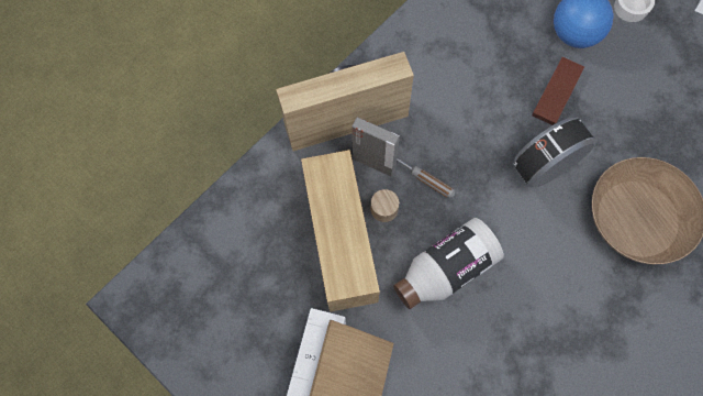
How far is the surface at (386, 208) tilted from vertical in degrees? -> 89°.
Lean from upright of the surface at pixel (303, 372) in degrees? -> 90°.
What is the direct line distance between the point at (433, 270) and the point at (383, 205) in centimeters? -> 9.8 centimeters.
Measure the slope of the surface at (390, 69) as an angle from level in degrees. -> 0°.
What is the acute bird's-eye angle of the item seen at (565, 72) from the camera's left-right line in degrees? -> 61°.
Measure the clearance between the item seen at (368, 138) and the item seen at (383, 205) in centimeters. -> 2.4 centimeters.
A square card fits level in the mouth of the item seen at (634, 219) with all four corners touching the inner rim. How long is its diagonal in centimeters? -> 11.7 centimeters.
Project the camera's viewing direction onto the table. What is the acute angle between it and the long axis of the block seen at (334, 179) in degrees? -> 9°.
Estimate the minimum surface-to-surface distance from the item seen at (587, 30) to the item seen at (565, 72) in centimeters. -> 1.4 centimeters.
